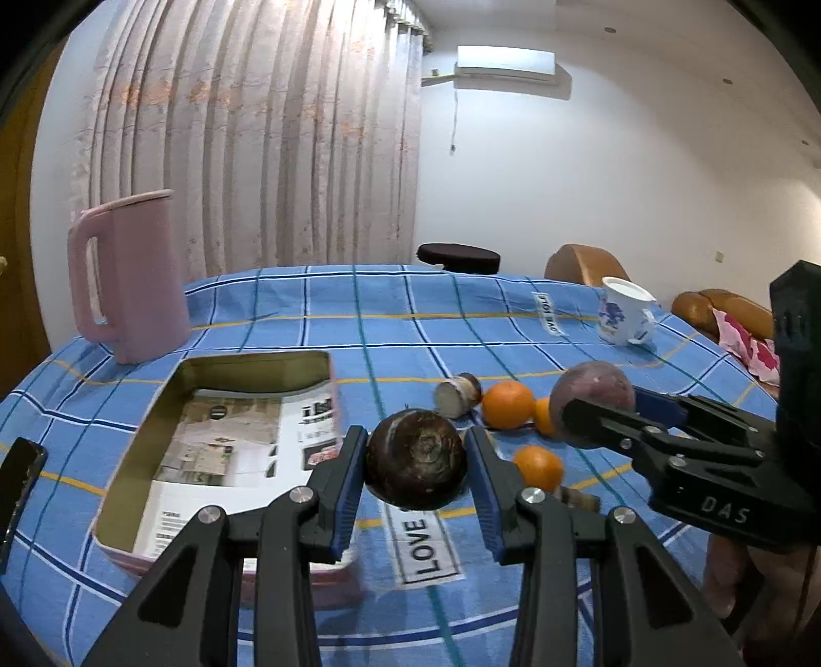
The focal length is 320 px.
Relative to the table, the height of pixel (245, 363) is 3.5 centimeters.
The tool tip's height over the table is 8.3 centimeters.
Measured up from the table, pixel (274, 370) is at 2.7 centimeters.
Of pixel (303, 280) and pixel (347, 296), pixel (303, 280) is higher.
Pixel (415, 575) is 0.0 centimeters above the table.
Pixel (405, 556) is 0.0 centimeters above the table.
